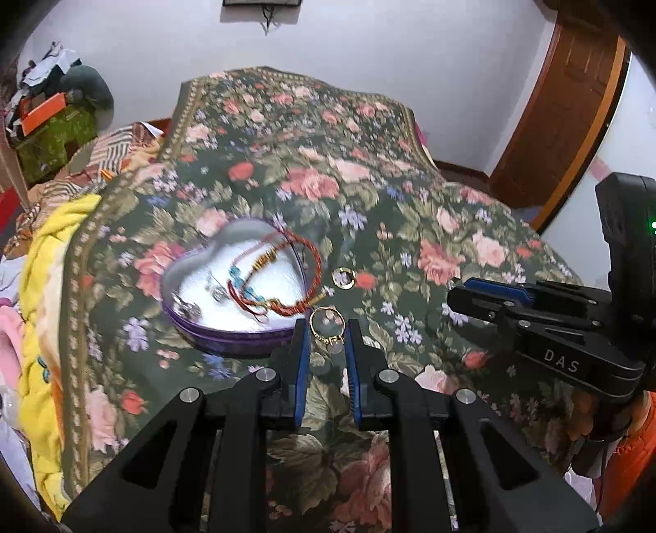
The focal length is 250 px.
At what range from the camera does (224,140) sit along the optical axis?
44.4 centimetres

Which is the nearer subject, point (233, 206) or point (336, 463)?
point (336, 463)

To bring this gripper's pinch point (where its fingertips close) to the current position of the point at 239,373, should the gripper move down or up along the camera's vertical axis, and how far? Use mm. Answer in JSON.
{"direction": "down", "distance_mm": 34}

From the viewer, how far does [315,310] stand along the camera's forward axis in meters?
0.19

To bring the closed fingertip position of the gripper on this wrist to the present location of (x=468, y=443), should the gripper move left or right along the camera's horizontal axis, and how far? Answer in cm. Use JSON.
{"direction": "right", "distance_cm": 3.6}

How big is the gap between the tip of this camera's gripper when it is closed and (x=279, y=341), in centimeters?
3.4

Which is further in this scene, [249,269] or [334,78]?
[334,78]

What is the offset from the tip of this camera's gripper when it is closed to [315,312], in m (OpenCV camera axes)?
(-0.009, 0.001, 0.056)

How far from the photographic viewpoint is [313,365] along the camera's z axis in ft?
0.52

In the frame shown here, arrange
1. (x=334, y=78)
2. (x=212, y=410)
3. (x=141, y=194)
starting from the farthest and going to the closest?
(x=334, y=78) > (x=141, y=194) > (x=212, y=410)

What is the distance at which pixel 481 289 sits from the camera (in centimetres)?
16.5

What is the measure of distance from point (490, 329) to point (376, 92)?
1.60 metres

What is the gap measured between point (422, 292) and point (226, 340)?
0.18m

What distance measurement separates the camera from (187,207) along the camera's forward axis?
0.727 feet

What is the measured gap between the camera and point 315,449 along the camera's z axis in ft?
0.39

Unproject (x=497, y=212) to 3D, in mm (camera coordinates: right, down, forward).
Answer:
(236, -73, 291)

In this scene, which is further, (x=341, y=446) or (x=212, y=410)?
(x=341, y=446)

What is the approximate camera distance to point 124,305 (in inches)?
5.68

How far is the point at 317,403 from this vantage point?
0.461ft

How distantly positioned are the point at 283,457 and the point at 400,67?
176.5 cm

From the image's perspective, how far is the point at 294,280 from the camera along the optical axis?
16.6 centimetres

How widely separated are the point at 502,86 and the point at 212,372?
238.4 cm

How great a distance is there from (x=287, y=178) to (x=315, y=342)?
16.6 cm

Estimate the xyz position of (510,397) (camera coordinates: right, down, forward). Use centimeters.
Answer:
(15.0, 11.1, 14.6)

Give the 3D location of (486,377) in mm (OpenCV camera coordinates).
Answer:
(132, 95, 165)

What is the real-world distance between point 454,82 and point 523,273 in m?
1.79

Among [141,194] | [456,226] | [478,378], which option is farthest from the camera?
[456,226]
